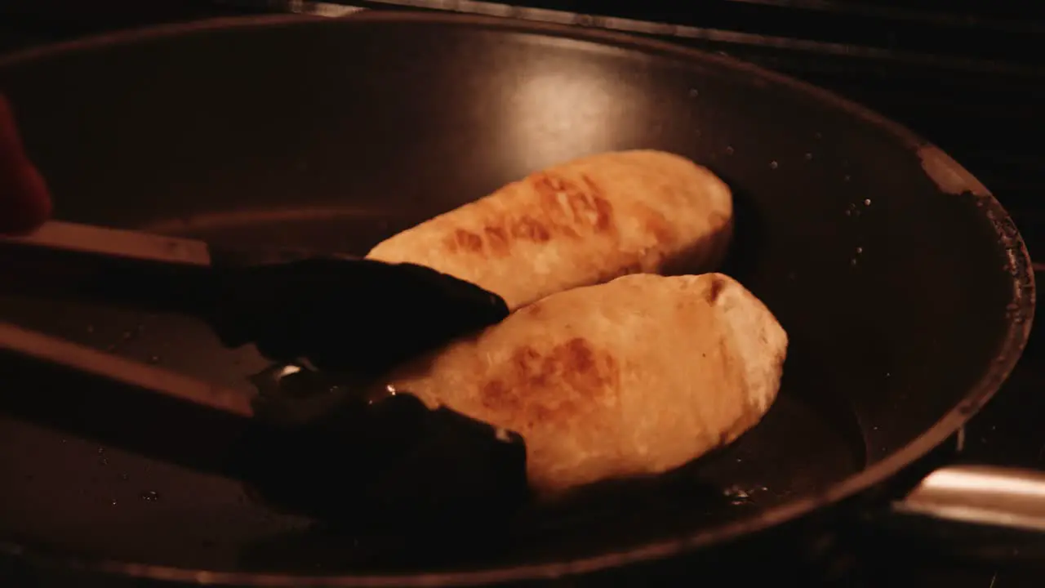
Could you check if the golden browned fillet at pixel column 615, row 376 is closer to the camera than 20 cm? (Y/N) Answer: N
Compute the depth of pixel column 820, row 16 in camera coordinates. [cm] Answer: Roughly 62.1 cm from the viewpoint.
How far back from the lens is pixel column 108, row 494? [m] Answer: The camera is 0.497 m from pixel column 108, row 494.
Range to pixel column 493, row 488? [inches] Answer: Looks like 17.7 in.
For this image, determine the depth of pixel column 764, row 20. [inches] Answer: Roughly 24.8 in from the viewpoint.
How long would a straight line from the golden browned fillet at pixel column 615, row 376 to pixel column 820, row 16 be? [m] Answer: They're about 0.225 m apart.
